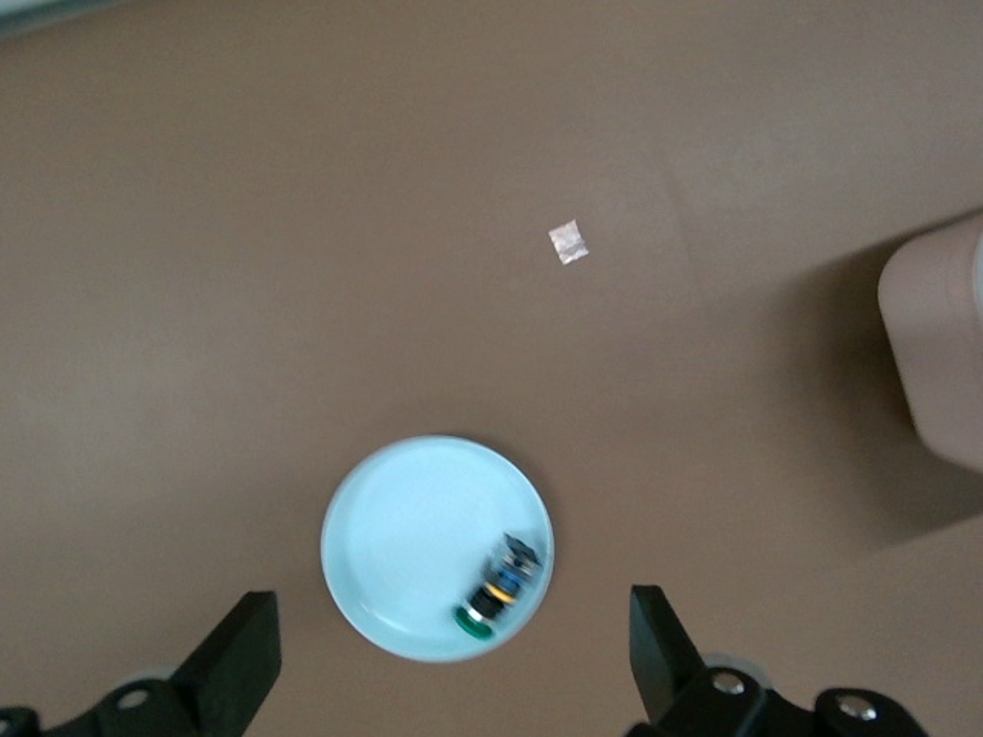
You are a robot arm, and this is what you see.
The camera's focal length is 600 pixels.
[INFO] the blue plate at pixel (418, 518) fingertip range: 0.336 m.
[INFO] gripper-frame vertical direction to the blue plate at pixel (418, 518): Down.
